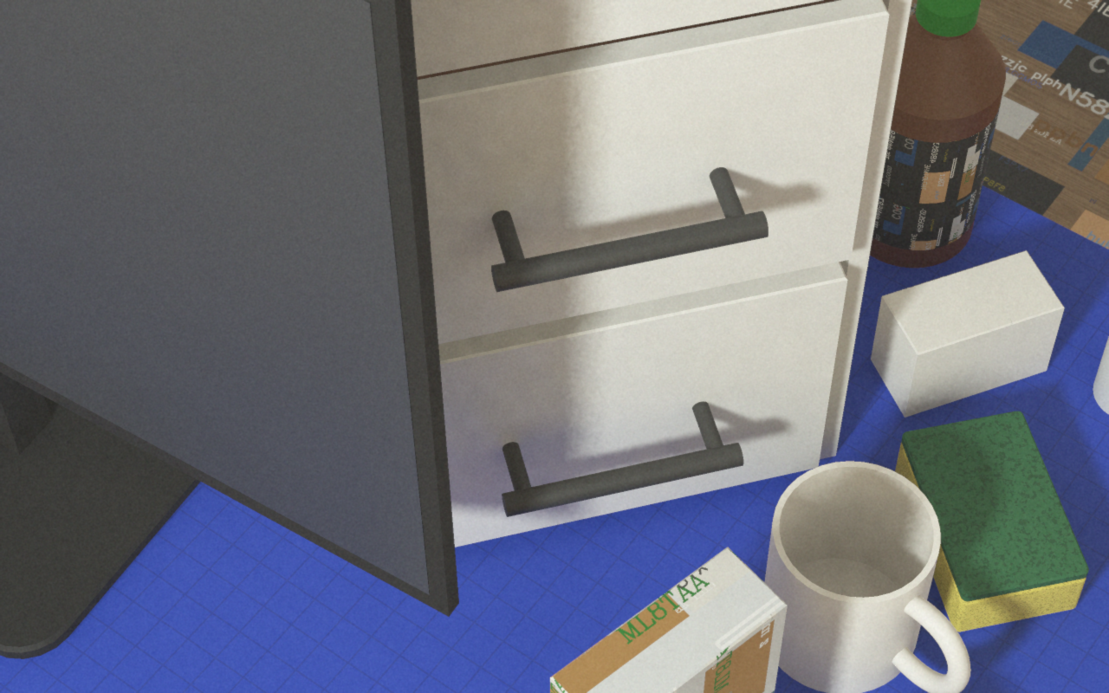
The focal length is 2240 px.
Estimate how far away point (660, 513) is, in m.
1.103
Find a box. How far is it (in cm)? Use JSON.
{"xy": [965, 333], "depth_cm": 110.0}
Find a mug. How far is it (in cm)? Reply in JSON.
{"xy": [861, 556], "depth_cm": 107.6}
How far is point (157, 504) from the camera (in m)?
1.096
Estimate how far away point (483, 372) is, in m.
0.973
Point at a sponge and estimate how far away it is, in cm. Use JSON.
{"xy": [994, 521], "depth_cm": 105.7}
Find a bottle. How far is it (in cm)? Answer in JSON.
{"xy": [938, 136], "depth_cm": 111.1}
